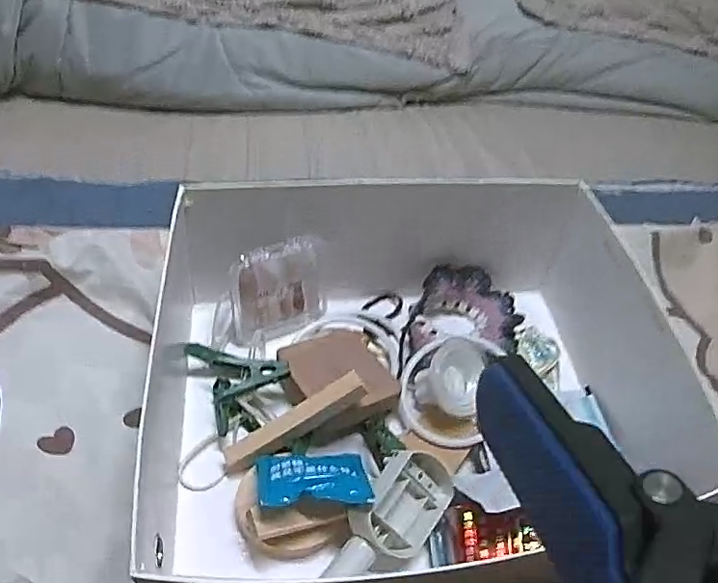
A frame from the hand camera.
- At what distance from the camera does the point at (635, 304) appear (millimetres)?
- The depth is 365 mm.
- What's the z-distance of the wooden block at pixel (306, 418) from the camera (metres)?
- About 0.342 m.
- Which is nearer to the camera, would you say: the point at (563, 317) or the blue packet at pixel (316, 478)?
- Going with the blue packet at pixel (316, 478).
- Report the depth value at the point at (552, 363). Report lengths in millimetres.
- Approximately 426 mm.
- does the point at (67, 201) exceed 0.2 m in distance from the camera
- yes
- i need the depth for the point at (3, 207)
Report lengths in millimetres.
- Its depth is about 459 mm.
